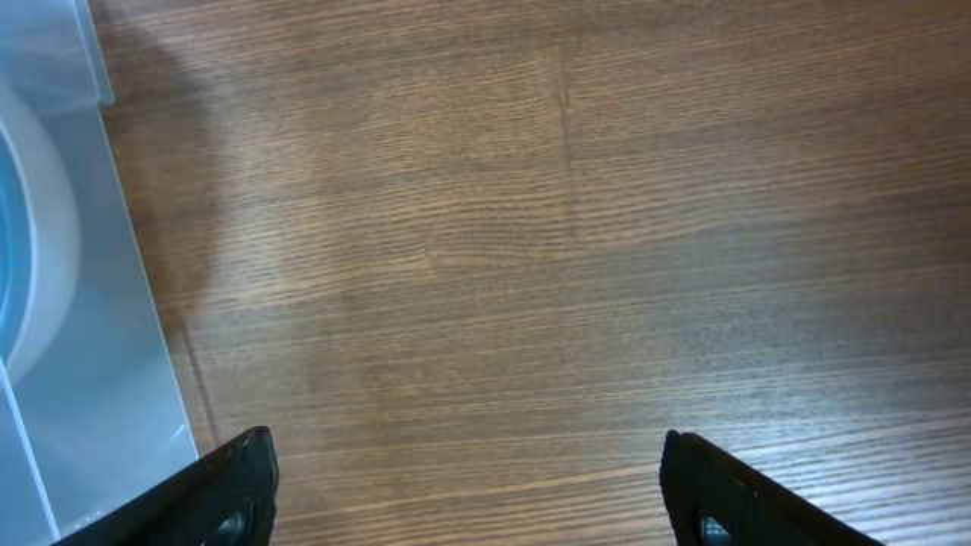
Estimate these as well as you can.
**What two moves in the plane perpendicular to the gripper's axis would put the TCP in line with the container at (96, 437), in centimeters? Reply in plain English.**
To center the container at (96, 437) on the tool axis, the gripper moves 20.6 centimeters left and 11.7 centimeters down.

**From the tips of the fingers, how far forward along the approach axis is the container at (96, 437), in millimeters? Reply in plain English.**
Along the gripper's pointing direction, the container at (96, 437) lies ahead of the fingertips by 126 millimeters.

